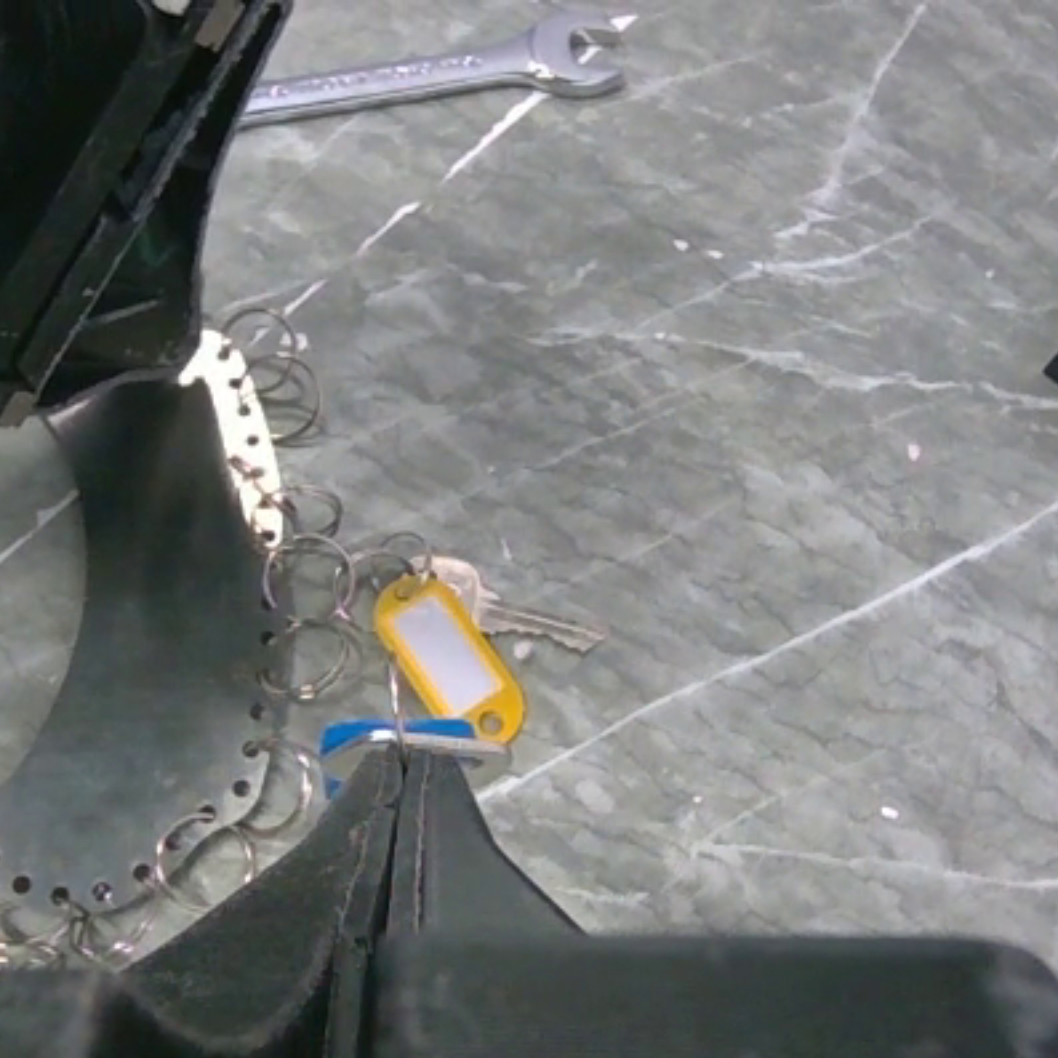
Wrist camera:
The camera's distance to the silver wrench comes out to 373 mm.
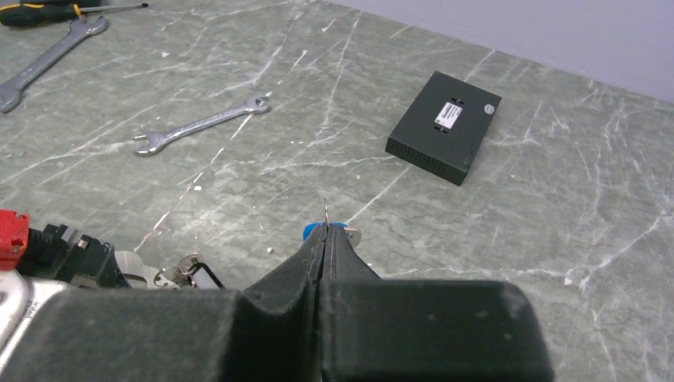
The camera's distance to the black box comes out to 415 mm.
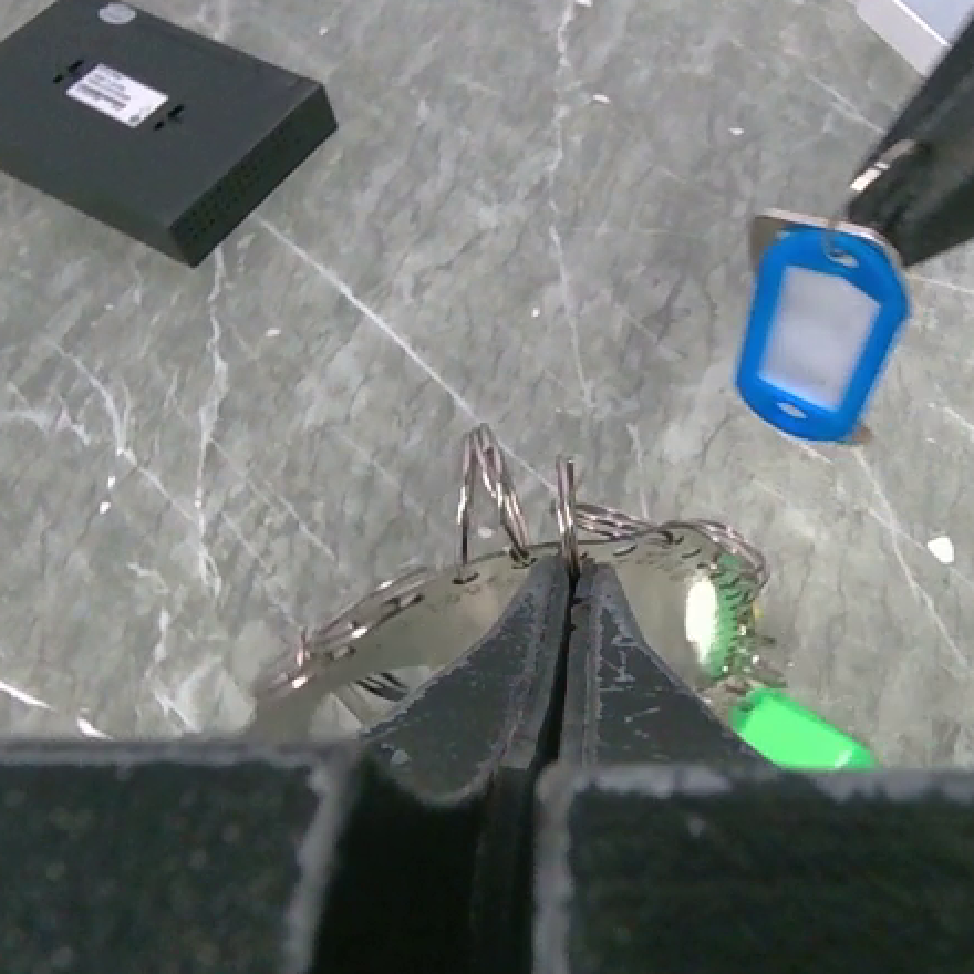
The camera's distance to the blue-tagged key comes out to 132 mm.
